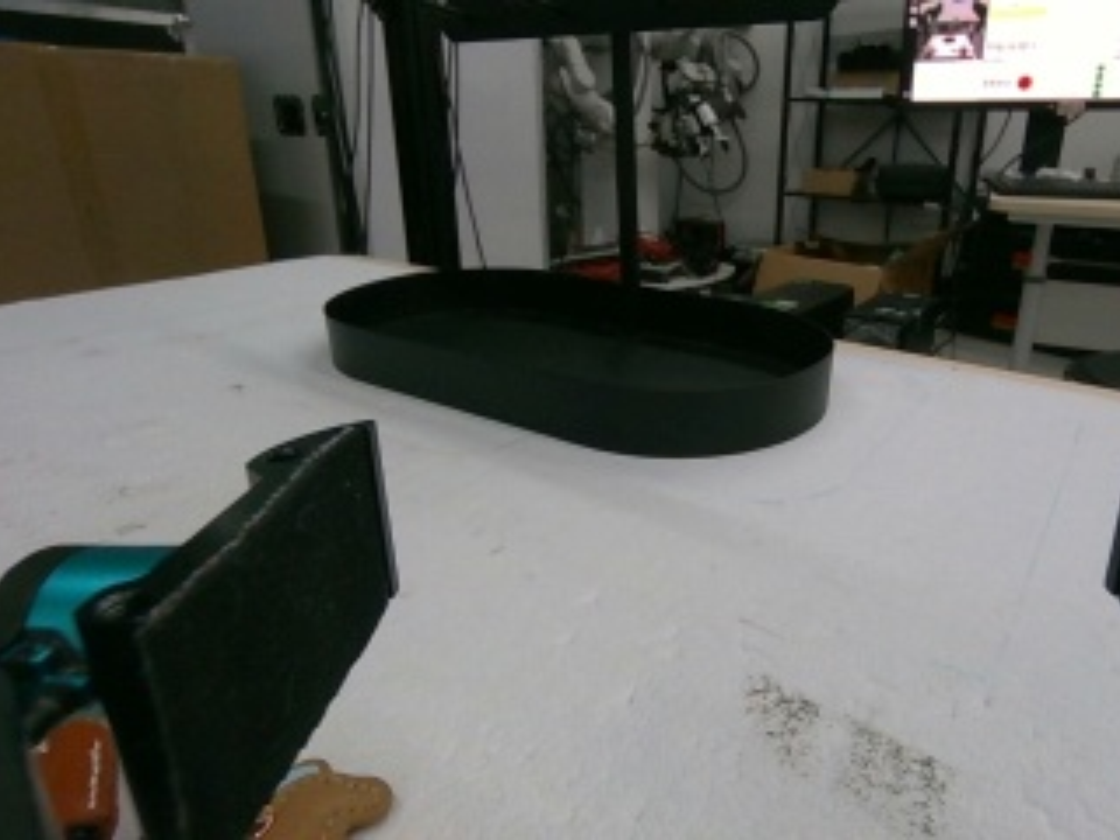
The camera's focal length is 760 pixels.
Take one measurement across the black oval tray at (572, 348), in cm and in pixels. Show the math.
Real size ≈ 24.8 cm
Edge pixels: (331, 323), (822, 398)
Size in the image = √((822 - 331)² + (398 - 323)²) = 497 px
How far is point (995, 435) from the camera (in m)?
0.329
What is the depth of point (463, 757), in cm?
16.6
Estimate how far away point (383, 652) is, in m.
0.197
